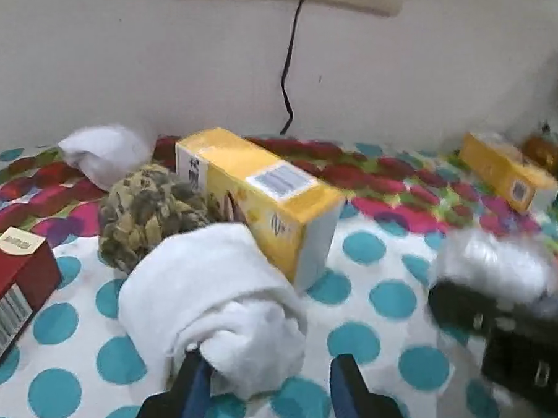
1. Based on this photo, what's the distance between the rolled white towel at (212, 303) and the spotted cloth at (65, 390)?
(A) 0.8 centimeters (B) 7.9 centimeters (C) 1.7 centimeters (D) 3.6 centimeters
B
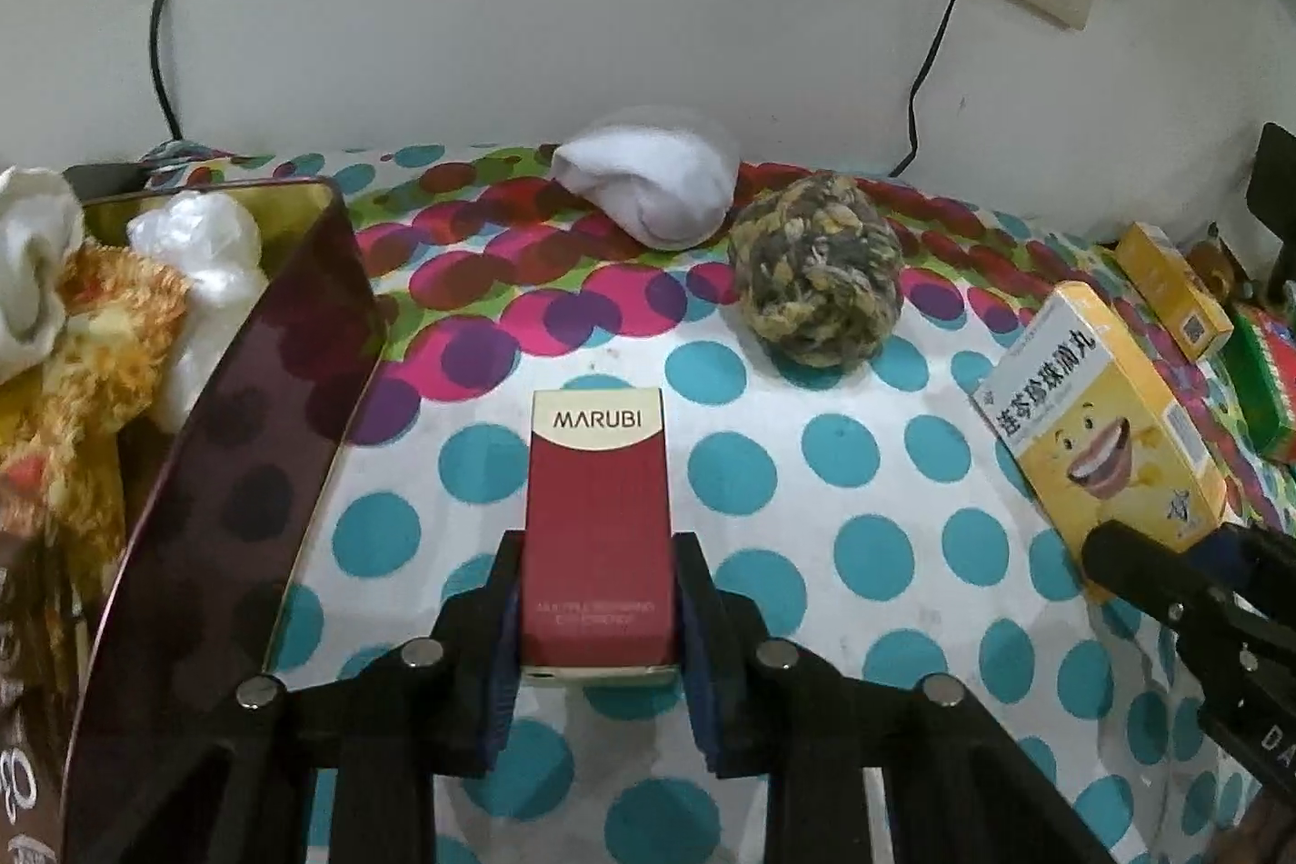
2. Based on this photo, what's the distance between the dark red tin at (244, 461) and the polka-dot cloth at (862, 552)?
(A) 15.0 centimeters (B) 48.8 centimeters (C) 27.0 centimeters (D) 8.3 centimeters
A
